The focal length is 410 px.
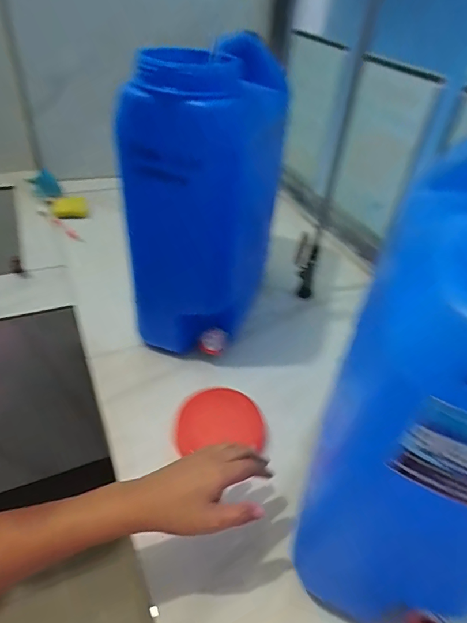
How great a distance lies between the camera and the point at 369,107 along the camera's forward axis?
70.5 cm

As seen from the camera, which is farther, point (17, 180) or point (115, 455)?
point (17, 180)

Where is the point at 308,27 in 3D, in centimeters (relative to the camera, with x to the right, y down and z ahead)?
(21.5, -81.5, 119.0)

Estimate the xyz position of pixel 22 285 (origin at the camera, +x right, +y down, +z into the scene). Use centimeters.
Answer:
(-40.6, -4.9, 79.7)

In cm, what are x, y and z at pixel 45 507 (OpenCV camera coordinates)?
(-16.8, 17.5, 36.9)

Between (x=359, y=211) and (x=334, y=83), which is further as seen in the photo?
(x=334, y=83)

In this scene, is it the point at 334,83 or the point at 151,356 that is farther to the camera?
the point at 334,83

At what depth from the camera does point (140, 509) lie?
14.55 inches

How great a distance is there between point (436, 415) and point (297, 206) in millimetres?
961

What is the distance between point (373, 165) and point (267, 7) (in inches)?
27.13

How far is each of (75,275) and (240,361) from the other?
1.286 ft

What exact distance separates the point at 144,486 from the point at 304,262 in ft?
1.749

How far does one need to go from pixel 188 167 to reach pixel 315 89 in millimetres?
786

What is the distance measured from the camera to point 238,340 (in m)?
0.709

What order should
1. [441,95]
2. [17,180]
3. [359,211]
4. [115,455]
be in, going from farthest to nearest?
[17,180], [359,211], [441,95], [115,455]

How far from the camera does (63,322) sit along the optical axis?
763 millimetres

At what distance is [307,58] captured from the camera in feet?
3.844

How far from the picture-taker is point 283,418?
2.041 ft

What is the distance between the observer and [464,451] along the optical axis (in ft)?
0.746

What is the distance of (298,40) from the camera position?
3.826ft

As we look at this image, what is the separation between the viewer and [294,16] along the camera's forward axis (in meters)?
1.159

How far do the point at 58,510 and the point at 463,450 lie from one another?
327 mm

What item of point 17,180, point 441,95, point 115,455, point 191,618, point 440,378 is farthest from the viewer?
point 17,180
